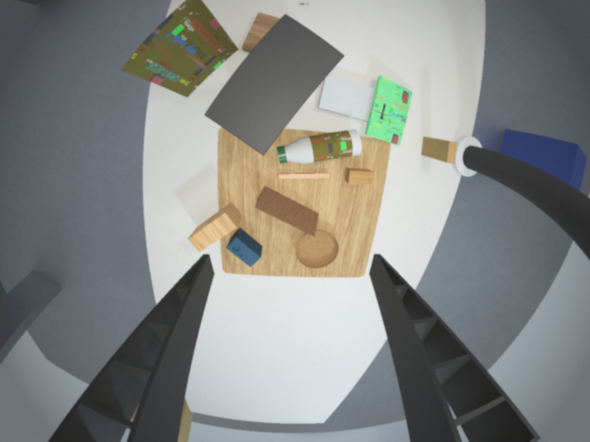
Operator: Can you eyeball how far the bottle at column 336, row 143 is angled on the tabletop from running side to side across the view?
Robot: Approx. 11°
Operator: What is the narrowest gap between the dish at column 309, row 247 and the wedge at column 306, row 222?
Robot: Approx. 0.005 m
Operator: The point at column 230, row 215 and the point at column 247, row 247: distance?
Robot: Approx. 0.068 m
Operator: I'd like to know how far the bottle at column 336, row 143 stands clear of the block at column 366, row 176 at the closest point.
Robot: Approx. 0.024 m
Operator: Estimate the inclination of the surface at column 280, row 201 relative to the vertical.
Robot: Approx. 31°
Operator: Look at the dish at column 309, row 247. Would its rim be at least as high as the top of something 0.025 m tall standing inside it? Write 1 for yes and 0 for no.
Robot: 0
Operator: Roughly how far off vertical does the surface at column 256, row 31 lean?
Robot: Approx. 90°
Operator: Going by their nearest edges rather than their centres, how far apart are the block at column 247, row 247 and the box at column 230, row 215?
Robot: Approx. 0.017 m
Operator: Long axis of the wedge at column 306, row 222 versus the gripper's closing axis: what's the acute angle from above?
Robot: Approx. 29°
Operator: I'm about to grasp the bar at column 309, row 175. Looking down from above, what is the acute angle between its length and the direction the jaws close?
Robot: Approx. 1°
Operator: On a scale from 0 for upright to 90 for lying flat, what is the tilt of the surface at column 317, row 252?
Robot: Approx. 90°
